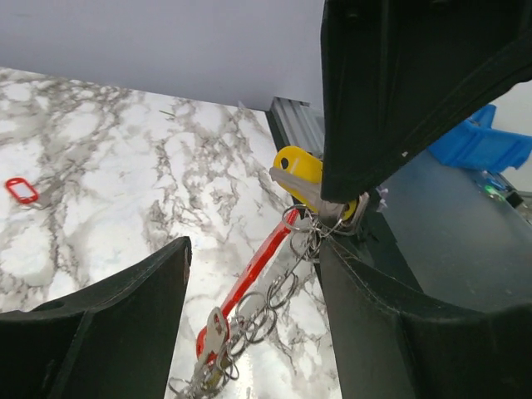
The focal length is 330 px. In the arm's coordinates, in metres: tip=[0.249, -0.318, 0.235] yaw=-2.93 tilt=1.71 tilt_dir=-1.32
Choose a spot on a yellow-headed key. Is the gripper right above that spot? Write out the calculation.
Yellow-headed key: at (303, 170)
Going straight down, the gripper lands at: (225, 325)
Error right in the picture ~ 0.016 m
Error up in the picture ~ 0.028 m
Picture right, in the arm's axes = (cos(yaw), sin(yaw)) = (cos(-2.93), sin(-2.93)) = (-0.978, -0.210)
Picture up, in the arm's axes = (-sin(yaw), cos(yaw)) = (0.210, -0.978)
Move = error right * picture right + error up * picture up = 0.016 * (-0.978, -0.210) + 0.028 * (0.210, -0.978) = (-0.010, -0.031) m
New position = tip + move = (0.249, -0.318) + (-0.010, -0.031) = (0.239, -0.349) m
Length of the move = sqrt((-0.010)**2 + (-0.031)**2) = 0.033 m
Lined up (within 0.02 m)? 0.033 >= 0.02, so no
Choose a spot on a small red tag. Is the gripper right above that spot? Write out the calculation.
Small red tag: at (21, 189)
Going straight down, the gripper lands at: (225, 325)
Error right in the picture ~ -0.251 m
Error up in the picture ~ 0.201 m
Picture right, in the arm's axes = (cos(yaw), sin(yaw)) = (cos(-2.93), sin(-2.93)) = (-0.978, -0.210)
Picture up, in the arm's axes = (-sin(yaw), cos(yaw)) = (0.210, -0.978)
Move = error right * picture right + error up * picture up = -0.251 * (-0.978, -0.210) + 0.201 * (0.210, -0.978) = (0.288, -0.144) m
New position = tip + move = (0.249, -0.318) + (0.288, -0.144) = (0.537, -0.462) m
Length of the move = sqrt(0.288**2 + (-0.144)**2) = 0.322 m
Lined up (within 0.02 m)? 0.322 >= 0.02, so no
